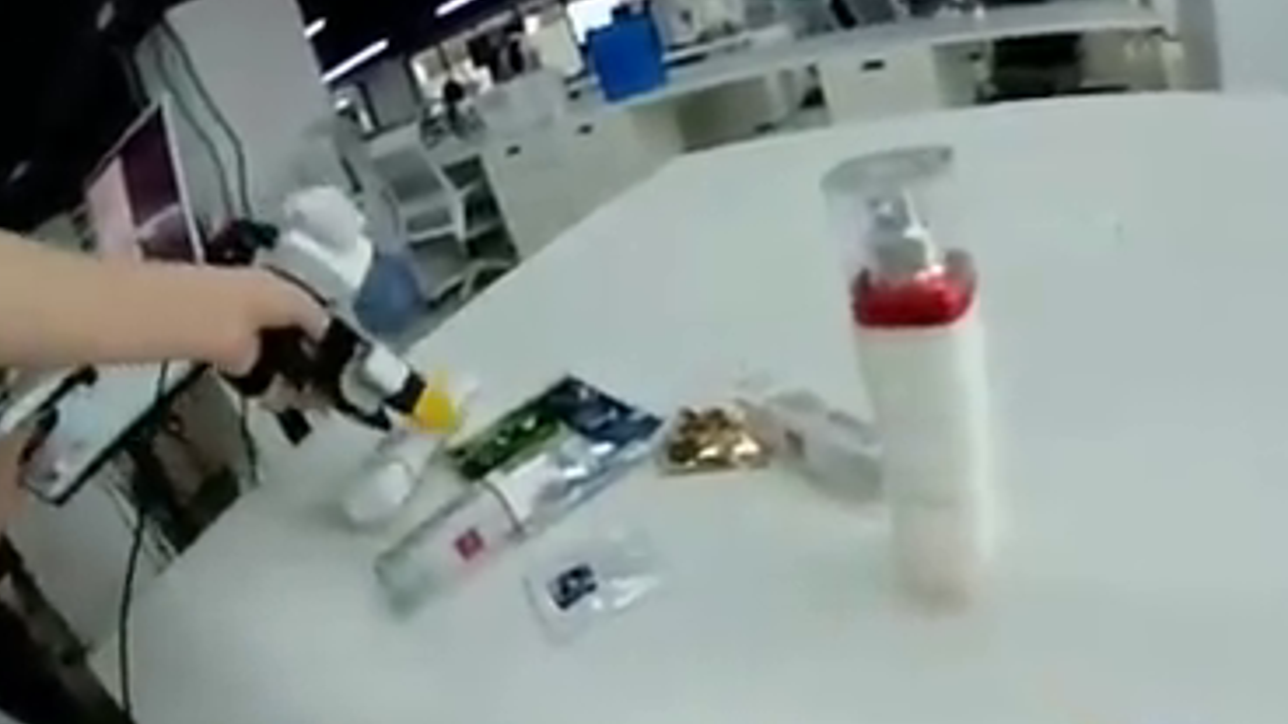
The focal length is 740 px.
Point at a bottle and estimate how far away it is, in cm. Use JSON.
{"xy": [911, 278], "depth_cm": 21.7}
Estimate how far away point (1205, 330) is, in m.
0.36
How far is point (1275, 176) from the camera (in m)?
0.52
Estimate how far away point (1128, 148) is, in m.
0.67
